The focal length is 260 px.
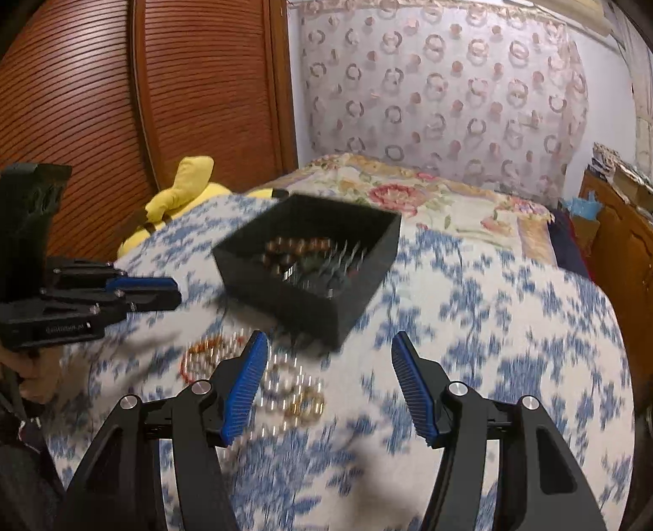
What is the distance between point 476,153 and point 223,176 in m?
1.731

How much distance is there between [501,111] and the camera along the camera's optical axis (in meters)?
1.312

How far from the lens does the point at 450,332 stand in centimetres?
19.5

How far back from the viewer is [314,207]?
285 millimetres

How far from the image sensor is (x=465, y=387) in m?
0.071

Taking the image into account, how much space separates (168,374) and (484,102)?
2.134m

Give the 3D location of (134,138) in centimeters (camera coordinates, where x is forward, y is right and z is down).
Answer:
(63.1, -65.7, -44.0)

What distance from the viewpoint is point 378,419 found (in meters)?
0.146

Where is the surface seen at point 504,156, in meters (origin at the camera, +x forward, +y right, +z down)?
(1.490, 1.316, -0.821)

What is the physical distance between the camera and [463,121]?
1.514 m

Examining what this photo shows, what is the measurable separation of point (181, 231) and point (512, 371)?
457mm

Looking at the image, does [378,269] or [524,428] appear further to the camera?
[378,269]

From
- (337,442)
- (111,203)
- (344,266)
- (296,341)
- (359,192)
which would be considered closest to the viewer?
(337,442)

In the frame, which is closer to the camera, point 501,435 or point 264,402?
point 501,435

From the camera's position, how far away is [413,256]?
0.278 metres

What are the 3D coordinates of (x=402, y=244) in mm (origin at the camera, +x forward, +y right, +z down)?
(297, 89, -25)

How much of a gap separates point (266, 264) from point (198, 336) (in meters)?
0.097

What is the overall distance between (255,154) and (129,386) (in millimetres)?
1217

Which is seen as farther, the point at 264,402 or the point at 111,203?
the point at 111,203

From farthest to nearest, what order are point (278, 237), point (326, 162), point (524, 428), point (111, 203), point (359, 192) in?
point (326, 162)
point (359, 192)
point (111, 203)
point (278, 237)
point (524, 428)

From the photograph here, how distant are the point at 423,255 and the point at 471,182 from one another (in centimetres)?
190.4

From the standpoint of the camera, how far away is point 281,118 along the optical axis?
4.103 feet

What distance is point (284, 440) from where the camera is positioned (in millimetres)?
138
